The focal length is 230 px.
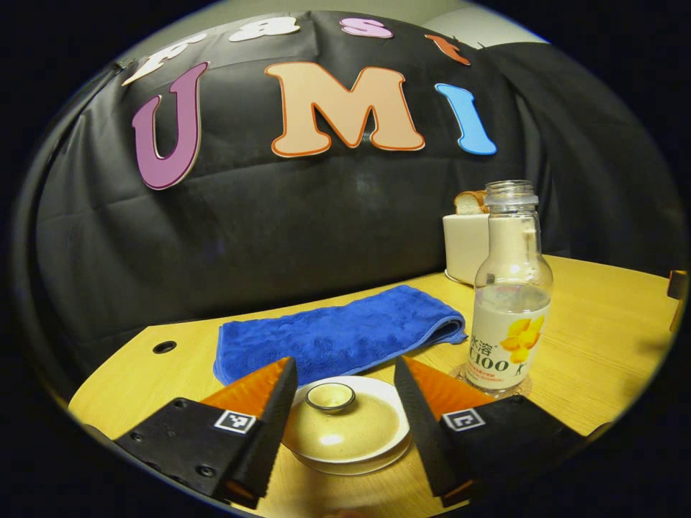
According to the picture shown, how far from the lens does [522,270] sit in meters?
0.112

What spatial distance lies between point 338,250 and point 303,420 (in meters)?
0.392

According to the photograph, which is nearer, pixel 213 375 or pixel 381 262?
pixel 213 375

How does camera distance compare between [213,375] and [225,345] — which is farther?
[225,345]

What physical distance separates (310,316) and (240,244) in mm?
229

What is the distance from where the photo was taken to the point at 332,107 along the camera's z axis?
384 mm

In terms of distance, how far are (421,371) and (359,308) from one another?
232 millimetres

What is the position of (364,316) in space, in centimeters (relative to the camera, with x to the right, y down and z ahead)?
(2.7, 9.2, 31.3)

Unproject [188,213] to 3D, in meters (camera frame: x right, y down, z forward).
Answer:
(-0.322, -0.109, 0.387)

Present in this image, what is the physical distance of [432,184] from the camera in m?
0.476

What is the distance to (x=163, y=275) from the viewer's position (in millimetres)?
399

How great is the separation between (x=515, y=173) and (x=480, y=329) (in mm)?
675

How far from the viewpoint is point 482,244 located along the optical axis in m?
0.355

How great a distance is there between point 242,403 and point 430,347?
230 mm

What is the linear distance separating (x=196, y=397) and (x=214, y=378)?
4.5 centimetres

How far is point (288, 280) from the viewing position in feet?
1.563

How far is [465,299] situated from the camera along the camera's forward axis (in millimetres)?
364

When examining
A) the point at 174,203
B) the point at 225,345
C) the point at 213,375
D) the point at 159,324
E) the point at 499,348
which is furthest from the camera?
the point at 159,324

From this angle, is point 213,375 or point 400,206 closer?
point 213,375

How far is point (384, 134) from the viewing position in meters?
0.427

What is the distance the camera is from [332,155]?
1.369ft

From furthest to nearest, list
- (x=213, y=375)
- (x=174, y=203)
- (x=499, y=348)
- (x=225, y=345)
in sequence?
(x=174, y=203), (x=225, y=345), (x=213, y=375), (x=499, y=348)

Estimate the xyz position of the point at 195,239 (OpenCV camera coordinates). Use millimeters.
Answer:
(-312, -47, 405)
